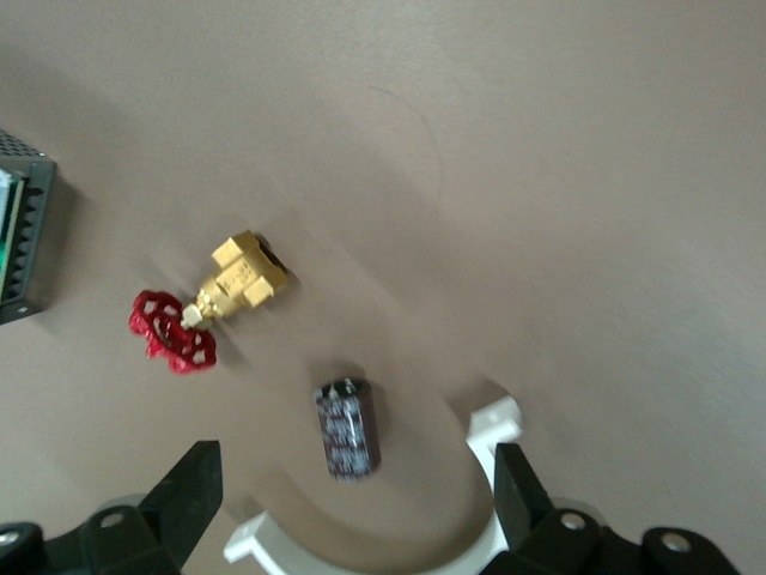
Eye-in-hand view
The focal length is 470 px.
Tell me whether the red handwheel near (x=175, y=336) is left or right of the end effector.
Left.
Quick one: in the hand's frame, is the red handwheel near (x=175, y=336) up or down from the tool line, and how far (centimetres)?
Up: 3 centimeters.
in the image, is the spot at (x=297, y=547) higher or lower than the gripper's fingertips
Lower.
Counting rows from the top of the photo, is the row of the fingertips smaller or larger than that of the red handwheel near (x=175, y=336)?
Larger.
